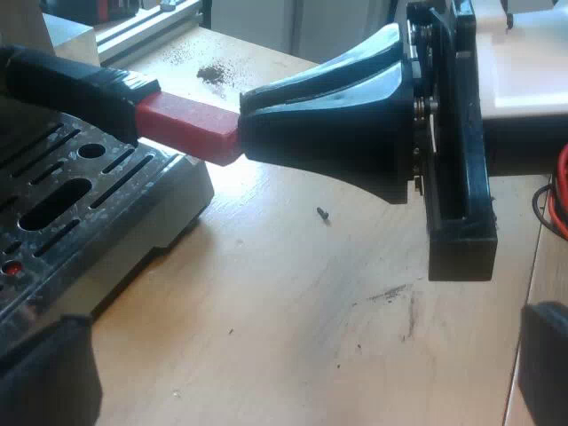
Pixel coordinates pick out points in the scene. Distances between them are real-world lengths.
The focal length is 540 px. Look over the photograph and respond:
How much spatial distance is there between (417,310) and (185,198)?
186 mm

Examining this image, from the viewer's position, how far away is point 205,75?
607 millimetres

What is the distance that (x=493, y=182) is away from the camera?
1.680 feet

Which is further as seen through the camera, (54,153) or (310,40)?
(310,40)

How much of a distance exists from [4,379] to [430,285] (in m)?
0.350

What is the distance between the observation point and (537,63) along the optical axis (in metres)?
0.187

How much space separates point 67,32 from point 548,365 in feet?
1.594

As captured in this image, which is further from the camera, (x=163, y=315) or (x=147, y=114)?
(x=163, y=315)

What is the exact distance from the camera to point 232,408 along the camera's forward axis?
31.5cm

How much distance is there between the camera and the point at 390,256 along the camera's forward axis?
0.423 meters

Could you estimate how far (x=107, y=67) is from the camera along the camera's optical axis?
0.581 metres

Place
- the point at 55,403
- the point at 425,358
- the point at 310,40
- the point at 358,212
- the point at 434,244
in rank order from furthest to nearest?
the point at 310,40
the point at 358,212
the point at 425,358
the point at 434,244
the point at 55,403

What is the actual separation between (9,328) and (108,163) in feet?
0.463

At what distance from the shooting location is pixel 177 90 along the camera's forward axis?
0.575 metres

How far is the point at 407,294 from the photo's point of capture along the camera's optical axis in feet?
1.299

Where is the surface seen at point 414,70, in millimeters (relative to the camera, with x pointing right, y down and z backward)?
(47, -59, -206)

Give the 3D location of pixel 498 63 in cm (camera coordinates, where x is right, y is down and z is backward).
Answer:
(7.2, -5.7, -18.8)

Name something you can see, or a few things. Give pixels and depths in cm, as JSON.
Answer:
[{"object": "dark handle", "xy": [71, 84], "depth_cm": 25.7}, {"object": "slotted steel drip tray", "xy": [88, 195], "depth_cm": 35.3}, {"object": "wooden table", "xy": [293, 284], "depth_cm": 39.1}, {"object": "small dark screw", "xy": [322, 213], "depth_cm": 45.2}]
